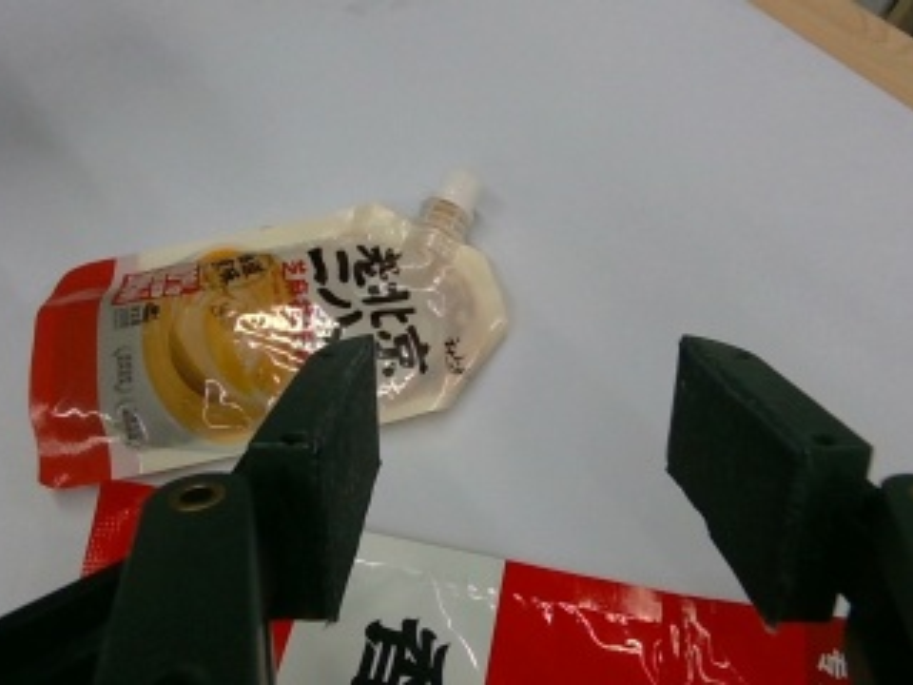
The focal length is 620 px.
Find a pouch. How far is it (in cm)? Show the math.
Location: (255, 335)
Endpoints: (30, 395), (498, 280)
Size in the image = sqrt((498 - 30)^2 + (395 - 280)^2) = 482 px
True size: about 16.5 cm
Depth = focal length * true size / size in the image = 620 * 16.5 / 482 = 21.2 cm
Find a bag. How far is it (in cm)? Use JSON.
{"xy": [554, 629], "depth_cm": 18.4}
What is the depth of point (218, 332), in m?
0.212
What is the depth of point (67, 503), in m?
0.199
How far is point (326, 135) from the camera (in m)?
0.284
